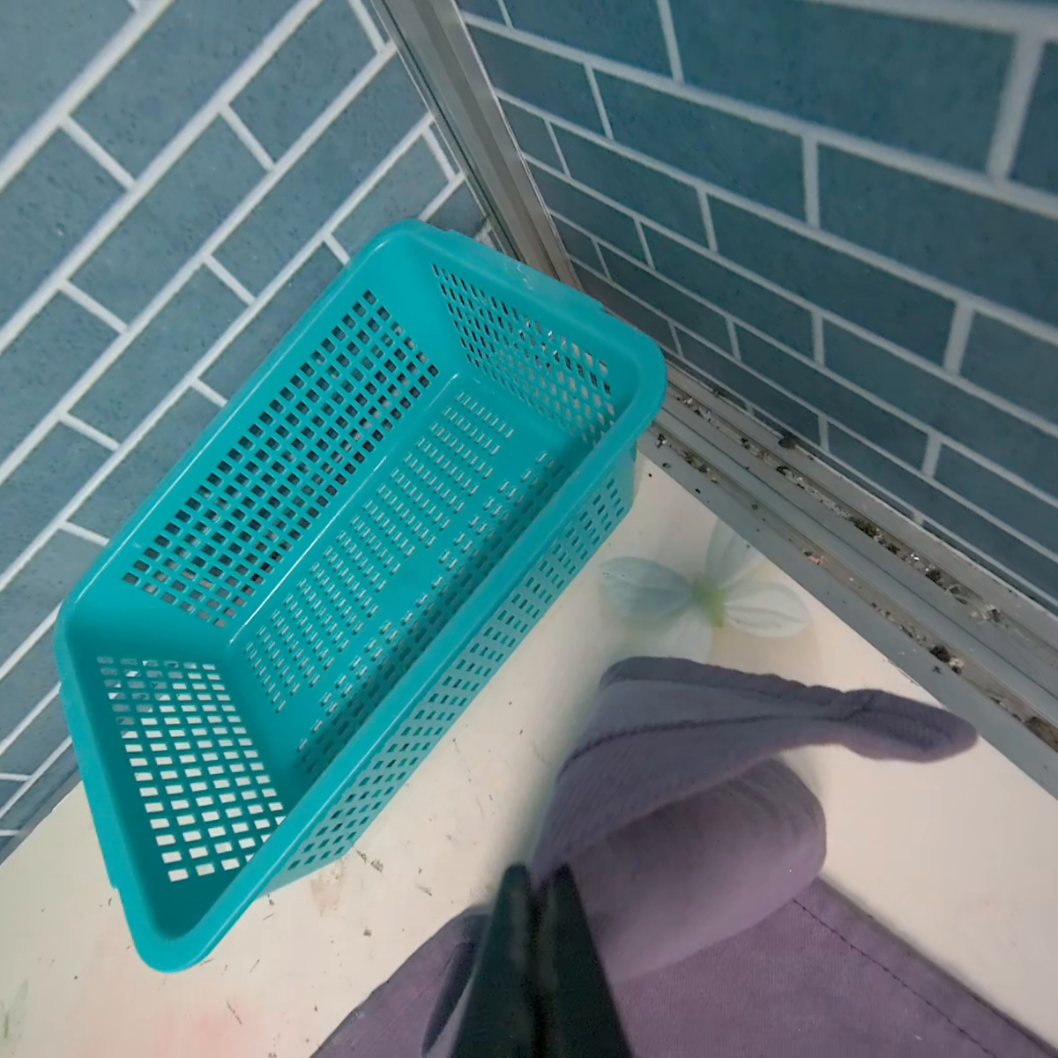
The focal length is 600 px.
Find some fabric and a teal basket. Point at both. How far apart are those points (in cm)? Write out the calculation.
Fabric: at (742, 960), depth ≈ 26.0 cm
Teal basket: at (343, 560), depth ≈ 45.3 cm
Offset across the image ≈ 28.3 cm
Depth offset = 45.3 − 26.0 = 19.3 cm
Total distance = √(offset across the image² + depth offset²) = √(28.3² + 19.3²) = 34.3 cm
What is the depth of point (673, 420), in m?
0.405
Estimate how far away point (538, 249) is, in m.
0.457
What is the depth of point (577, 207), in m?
0.392
